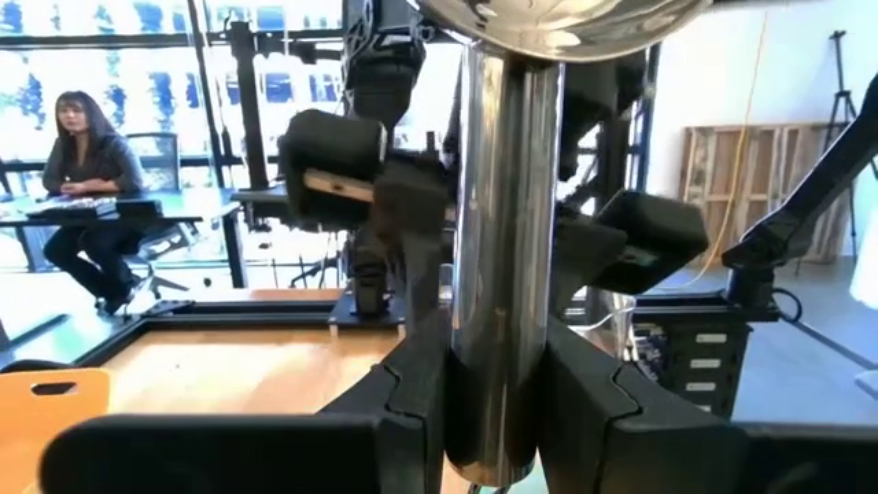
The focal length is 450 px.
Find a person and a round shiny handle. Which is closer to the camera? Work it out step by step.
Person: pixel (89, 170), depth ≈ 240.6 cm
Round shiny handle: pixel (501, 276), depth ≈ 8.1 cm
Comparison: 8.1 < 240.6
Closer: round shiny handle
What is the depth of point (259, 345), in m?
0.666
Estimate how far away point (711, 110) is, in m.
3.088
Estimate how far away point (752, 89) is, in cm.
297.6
